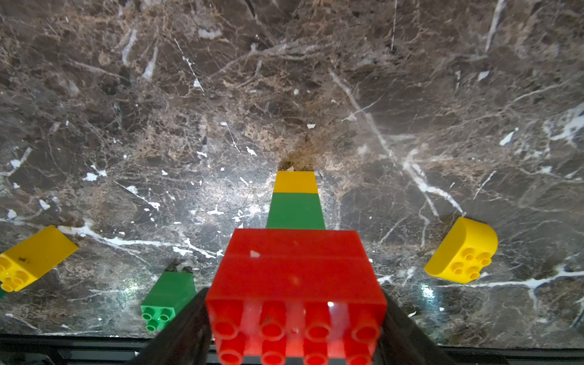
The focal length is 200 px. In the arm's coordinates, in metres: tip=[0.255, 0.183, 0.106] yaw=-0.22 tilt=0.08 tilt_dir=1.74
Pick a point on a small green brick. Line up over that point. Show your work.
Small green brick: pixel (295, 208)
Spot straight below the gripper: (292, 298)
Gap right in the image ≈ 0.000 m
Gap up in the image ≈ 0.020 m
Image right, in the arm's axes = (cos(yaw), sin(yaw)) = (cos(-0.22), sin(-0.22)) = (0.976, -0.218)
Image up, in the arm's axes = (-sin(yaw), cos(yaw)) = (0.218, 0.976)
Move = gap right × image right + gap up × image up = 0.000 × (0.976, -0.218) + 0.020 × (0.218, 0.976) = (0.004, 0.020) m
Goal = tip + move = (0.255, 0.183) + (0.004, 0.020) = (0.259, 0.203) m
Distance to move = √(0.004² + 0.020²) = 0.02040 m
Lined up to begin with (within 0.02 m)? 0.02040 ≥ 0.02, so no
